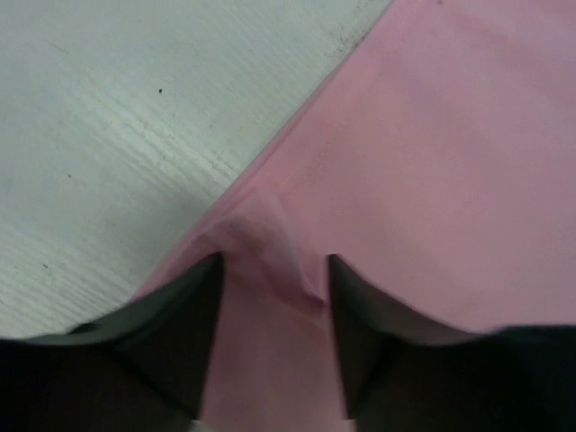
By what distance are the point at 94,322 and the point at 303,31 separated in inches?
5.94

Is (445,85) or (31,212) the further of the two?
(445,85)

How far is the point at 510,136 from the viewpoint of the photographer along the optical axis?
0.20 m

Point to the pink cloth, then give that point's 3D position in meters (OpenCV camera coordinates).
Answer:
[432, 162], at (0.076, -0.030, 0.182)

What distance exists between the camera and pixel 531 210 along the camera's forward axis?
20.2 cm

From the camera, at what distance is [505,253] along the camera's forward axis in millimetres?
201

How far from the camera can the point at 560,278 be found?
0.709 feet

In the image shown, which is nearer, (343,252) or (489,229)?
(343,252)

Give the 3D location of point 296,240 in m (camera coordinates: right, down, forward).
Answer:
(0.005, 0.009, 0.158)

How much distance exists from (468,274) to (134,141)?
0.18 m

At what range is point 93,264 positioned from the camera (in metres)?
0.14

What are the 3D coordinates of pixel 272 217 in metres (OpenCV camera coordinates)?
(-0.006, -0.001, 0.153)

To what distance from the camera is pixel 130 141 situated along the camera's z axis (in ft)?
0.48

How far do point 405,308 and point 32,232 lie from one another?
0.453ft

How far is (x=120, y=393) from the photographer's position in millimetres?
71

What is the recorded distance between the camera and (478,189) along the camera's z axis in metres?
0.19

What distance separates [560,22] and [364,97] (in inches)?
5.42

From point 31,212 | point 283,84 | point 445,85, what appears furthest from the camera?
point 445,85
